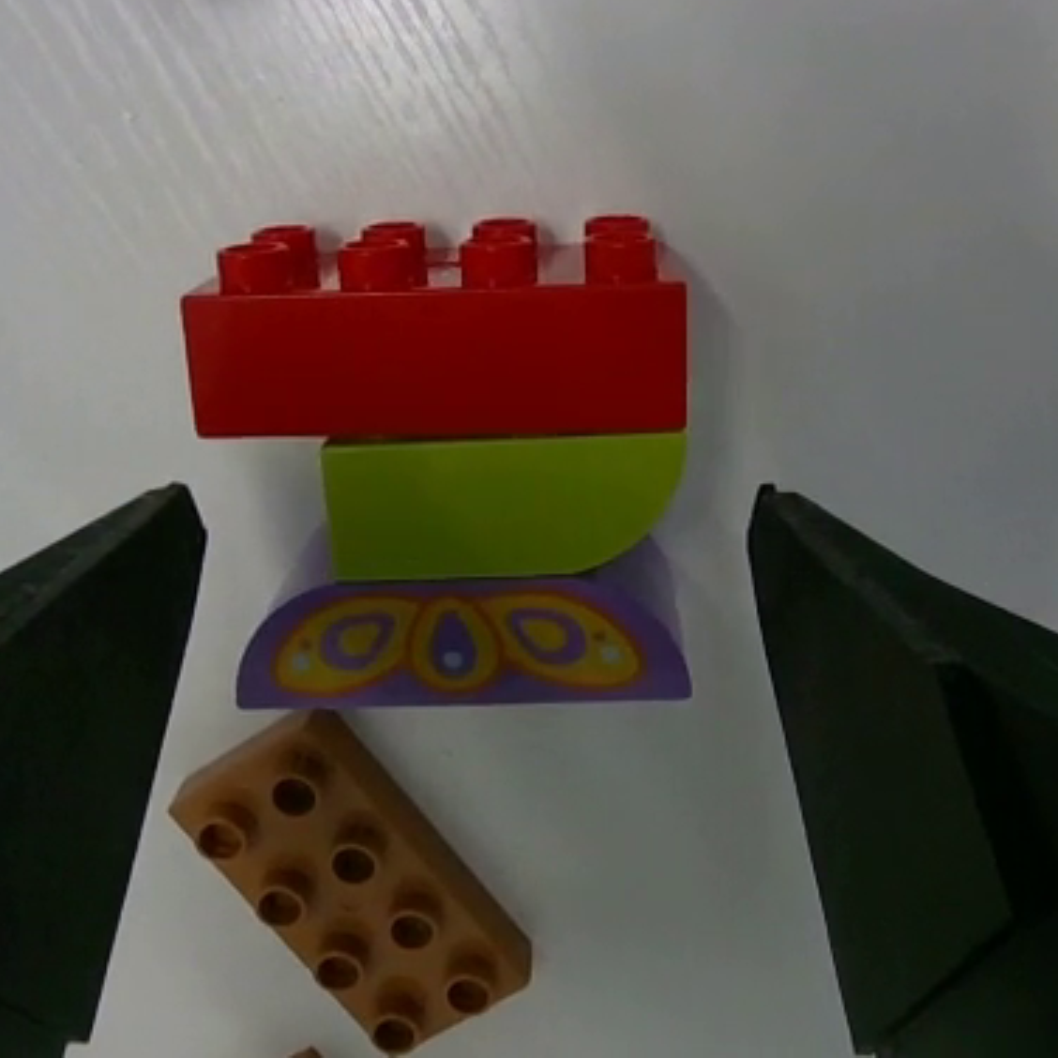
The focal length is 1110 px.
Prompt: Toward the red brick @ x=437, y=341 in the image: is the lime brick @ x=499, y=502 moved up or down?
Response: Up.

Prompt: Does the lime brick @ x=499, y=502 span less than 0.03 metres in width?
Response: Yes.

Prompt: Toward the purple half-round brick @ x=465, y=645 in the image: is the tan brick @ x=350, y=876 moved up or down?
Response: Up.

